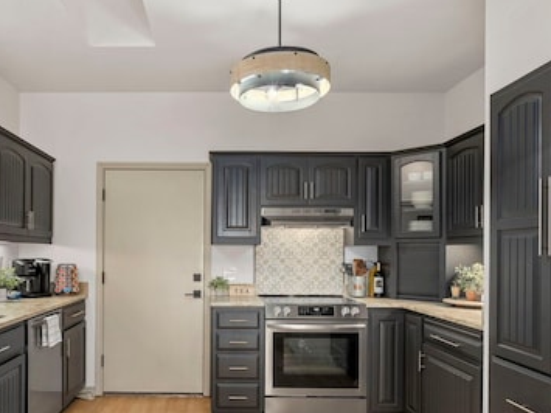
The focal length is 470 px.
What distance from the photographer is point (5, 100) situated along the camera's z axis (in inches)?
148

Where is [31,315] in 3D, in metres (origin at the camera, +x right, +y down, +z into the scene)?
(-1.50, 0.67, 2.63)

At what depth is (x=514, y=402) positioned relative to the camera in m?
2.29

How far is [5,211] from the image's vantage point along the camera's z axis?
9.79ft

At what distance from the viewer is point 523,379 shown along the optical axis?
7.29ft

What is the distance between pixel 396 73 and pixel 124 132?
2.36 meters

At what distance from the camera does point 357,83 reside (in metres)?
4.25

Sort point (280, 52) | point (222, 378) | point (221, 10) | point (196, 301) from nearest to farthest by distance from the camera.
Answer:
point (280, 52) < point (221, 10) < point (222, 378) < point (196, 301)

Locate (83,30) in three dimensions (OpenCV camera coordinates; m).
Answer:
(-1.28, -1.16, 3.04)

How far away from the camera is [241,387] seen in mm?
3465

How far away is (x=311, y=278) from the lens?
4277 mm

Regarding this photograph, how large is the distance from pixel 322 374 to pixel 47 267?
2403mm

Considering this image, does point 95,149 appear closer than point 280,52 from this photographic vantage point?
No

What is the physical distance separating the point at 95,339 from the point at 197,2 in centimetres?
284

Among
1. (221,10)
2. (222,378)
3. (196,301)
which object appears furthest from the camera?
(196,301)

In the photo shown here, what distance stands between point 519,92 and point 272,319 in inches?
82.3

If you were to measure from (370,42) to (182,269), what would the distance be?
230cm

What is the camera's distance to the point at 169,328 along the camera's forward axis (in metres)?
4.01

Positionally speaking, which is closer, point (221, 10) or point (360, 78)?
point (221, 10)

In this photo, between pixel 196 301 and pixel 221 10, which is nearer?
pixel 221 10

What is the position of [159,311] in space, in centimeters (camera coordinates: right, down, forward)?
(-105, 94, 401)

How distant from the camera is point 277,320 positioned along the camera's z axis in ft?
11.5

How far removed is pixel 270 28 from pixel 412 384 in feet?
8.81
